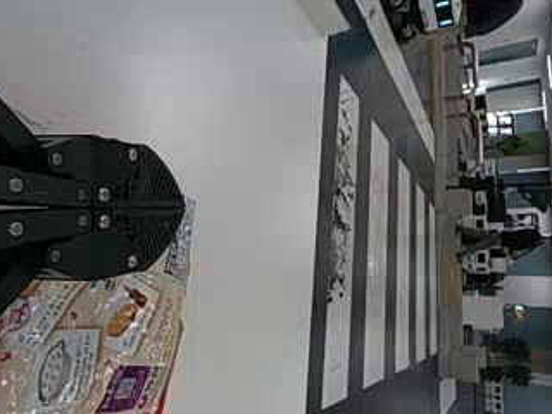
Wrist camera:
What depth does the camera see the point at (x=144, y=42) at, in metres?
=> I'd estimate 0.311 m.
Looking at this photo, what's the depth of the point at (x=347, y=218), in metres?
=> I'd estimate 2.696 m.
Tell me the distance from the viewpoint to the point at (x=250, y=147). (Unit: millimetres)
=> Somewhere near 429 mm.
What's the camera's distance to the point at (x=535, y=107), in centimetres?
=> 1236.4 cm from the camera.
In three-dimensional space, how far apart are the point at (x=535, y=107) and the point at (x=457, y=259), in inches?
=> I get 347.1 in.
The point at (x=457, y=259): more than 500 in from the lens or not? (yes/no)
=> no
